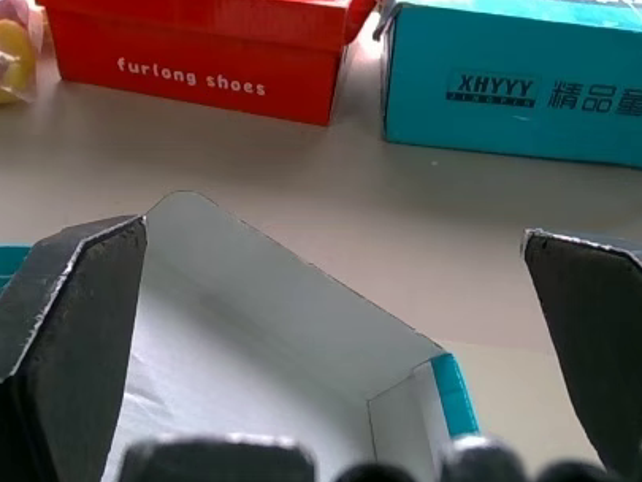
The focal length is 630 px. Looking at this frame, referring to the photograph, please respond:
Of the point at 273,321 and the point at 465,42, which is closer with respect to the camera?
the point at 273,321

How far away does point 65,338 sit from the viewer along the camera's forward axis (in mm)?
66

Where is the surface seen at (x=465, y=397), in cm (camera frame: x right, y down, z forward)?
(4.9, 5.3, 21.7)

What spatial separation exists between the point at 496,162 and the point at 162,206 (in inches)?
10.07

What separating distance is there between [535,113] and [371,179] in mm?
119

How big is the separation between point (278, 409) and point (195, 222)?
0.08 meters

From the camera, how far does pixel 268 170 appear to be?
0.40 metres

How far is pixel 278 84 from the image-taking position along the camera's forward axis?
431 millimetres

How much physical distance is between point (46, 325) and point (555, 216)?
14.50 inches

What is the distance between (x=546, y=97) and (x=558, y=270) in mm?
347

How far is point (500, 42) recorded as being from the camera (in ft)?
1.27

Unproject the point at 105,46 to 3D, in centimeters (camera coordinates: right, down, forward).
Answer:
(-15.6, -14.1, 43.9)

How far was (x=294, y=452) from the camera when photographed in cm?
5.3

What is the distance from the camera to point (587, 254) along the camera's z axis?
0.09 m

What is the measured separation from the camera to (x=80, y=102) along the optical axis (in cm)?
44.0

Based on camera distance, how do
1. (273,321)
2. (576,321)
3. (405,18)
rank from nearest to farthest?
(576,321), (273,321), (405,18)

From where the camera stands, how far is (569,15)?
0.39 m

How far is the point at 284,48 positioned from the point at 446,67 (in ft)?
0.35

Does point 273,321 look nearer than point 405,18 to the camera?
Yes

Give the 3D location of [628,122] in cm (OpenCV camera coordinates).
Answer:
(20.2, -7.8, 41.4)

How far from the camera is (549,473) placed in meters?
0.06

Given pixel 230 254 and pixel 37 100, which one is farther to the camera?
pixel 37 100

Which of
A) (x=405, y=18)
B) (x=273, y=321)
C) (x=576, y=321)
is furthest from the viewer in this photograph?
(x=405, y=18)
